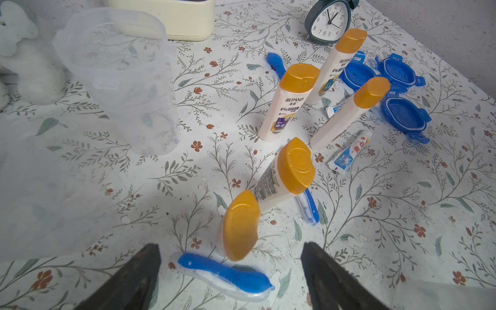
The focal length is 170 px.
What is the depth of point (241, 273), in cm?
18.7
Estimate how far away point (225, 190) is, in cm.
23.3
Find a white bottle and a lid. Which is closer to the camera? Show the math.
White bottle: at (298, 80), depth: about 17.8 cm
Lid: at (245, 241), depth: about 12.4 cm
Compare the depths: 12.4 < 17.8
Answer: lid
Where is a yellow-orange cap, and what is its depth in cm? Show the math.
Pixel: (295, 167)
Endpoints: (281, 179), (311, 154)
Apparent size = sqrt((311 - 281)^2 + (179 - 154)^2) = 39 px
Physical size: about 3.0 cm
Distance from the camera = focal length * physical size / apparent size = 170 * 3.0 / 39 = 13.1 cm
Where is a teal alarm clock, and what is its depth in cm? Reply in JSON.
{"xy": [328, 18], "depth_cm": 37.3}
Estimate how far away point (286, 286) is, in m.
0.195
